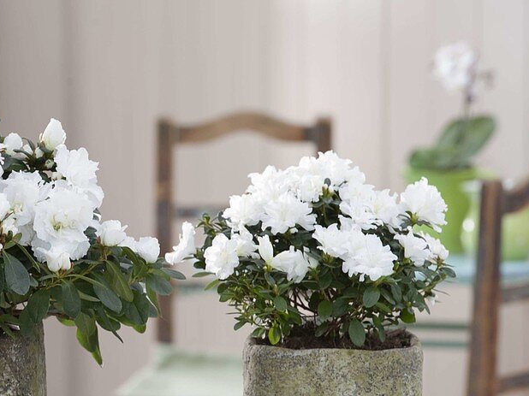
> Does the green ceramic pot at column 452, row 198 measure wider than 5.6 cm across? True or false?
true
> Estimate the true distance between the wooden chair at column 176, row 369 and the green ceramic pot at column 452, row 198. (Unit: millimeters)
approximately 510 mm
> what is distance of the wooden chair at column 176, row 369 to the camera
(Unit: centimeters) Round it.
approximately 266 cm
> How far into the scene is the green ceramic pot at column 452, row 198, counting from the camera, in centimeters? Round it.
approximately 259 cm
